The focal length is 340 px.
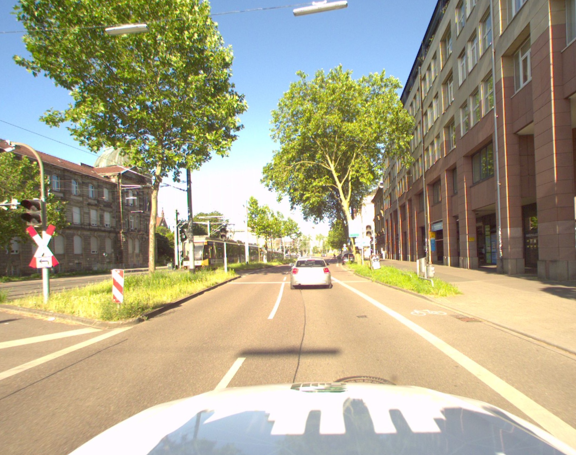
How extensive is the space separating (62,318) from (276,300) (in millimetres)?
5696

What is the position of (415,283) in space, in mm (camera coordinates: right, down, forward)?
(4931, 2089, 12492)

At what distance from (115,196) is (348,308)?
213ft

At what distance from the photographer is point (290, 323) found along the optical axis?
24.6 feet

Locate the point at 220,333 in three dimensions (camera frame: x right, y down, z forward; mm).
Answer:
(-1291, 2081, 6752)

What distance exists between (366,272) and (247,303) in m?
11.3

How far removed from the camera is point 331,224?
70538 mm

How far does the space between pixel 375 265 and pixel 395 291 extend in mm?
8351

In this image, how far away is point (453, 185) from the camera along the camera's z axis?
24.7 meters

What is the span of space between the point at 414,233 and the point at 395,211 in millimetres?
15095

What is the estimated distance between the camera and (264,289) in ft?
49.7

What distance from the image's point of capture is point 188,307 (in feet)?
33.4

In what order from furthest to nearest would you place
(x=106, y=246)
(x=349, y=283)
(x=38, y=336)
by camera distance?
(x=106, y=246), (x=349, y=283), (x=38, y=336)

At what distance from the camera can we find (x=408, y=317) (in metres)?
7.76

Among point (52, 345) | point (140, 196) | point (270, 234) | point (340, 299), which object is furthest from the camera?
point (140, 196)

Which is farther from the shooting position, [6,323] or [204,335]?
[6,323]

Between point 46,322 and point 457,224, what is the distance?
24.5m

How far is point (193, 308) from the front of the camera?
9845 mm

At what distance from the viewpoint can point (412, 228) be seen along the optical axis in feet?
130

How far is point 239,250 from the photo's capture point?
44414 millimetres

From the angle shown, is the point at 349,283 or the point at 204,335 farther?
the point at 349,283

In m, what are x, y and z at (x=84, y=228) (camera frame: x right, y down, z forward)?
(-31.94, 0.26, 57.23)

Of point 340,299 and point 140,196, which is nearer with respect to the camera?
point 340,299
